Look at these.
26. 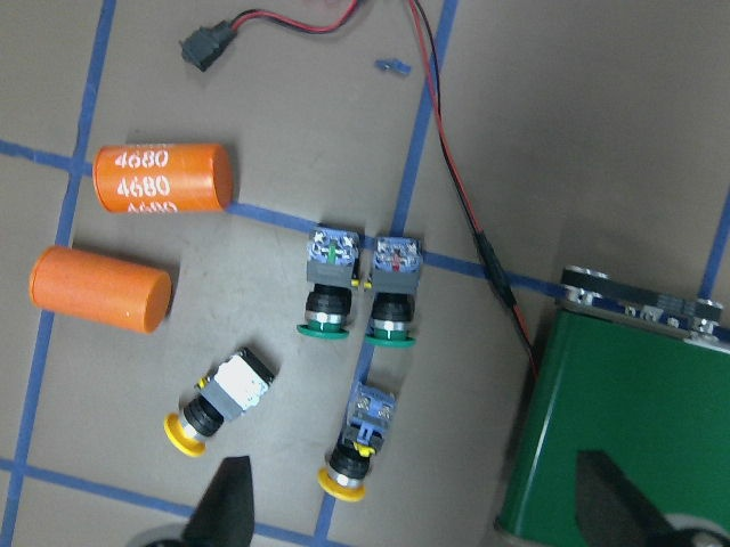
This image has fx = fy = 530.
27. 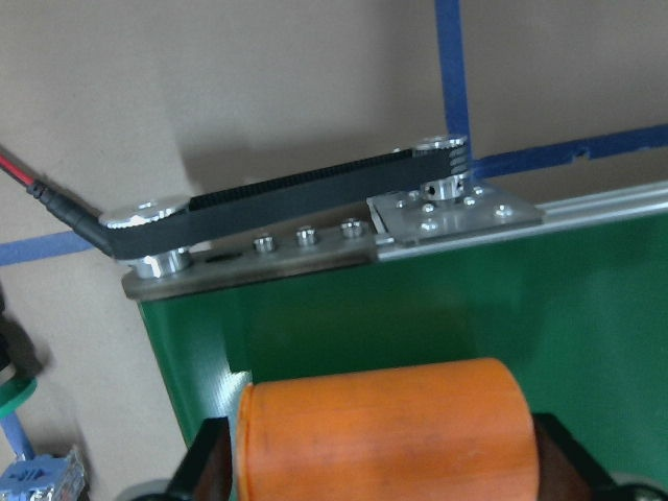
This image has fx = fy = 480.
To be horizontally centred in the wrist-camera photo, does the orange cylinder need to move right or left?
left

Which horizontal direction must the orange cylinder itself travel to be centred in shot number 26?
right

